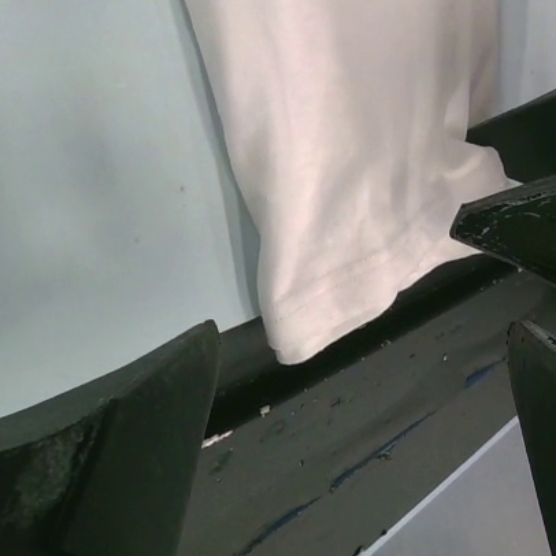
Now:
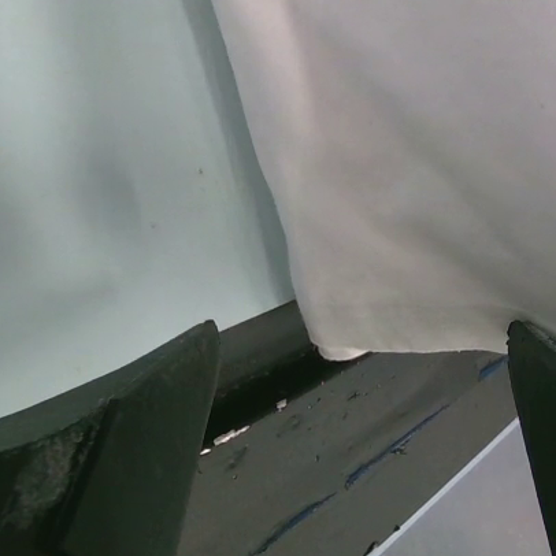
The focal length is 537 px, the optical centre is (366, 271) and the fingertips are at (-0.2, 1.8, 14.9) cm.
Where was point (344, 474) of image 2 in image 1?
[329, 478]
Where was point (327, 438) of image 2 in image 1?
[312, 444]
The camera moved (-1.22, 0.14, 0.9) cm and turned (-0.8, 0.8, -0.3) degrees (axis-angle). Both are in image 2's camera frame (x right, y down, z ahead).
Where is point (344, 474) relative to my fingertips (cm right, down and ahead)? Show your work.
Match in image 1: (329, 478)
Lens distortion: small
Without the rotation = (329, 478) rotated by (0.8, -0.8, 0.3) degrees = (321, 469)
Shift in x = 321 - 344 = -23 px
Pixels from centre = 321 - 366 = -45 px
Depth = (focal length · move right - pixels from centre · move ahead) / shift = (537 · (-1.22) - (-45) · 0.9) / (-23) = (-655.14 - (-40.5)) / (-23) = -614.64 / (-23) = 26.7 cm
Right of the camera = (x - centre x) · depth / focal length = (344 - 366) · 26.7 / 537 = -1.1 cm
Down from the camera = (y - centre y) · depth / focal length = (474 - 271) · 26.7 / 537 = 10.1 cm
From the fingertips = (right, down, depth) - fingertips = (-1.1, 10.1, 26.7) - (-0.2, 1.8, 14.9) = (-0.9, 8.3, 11.8) cm
If I closed now, would that point be between the fingertips? no
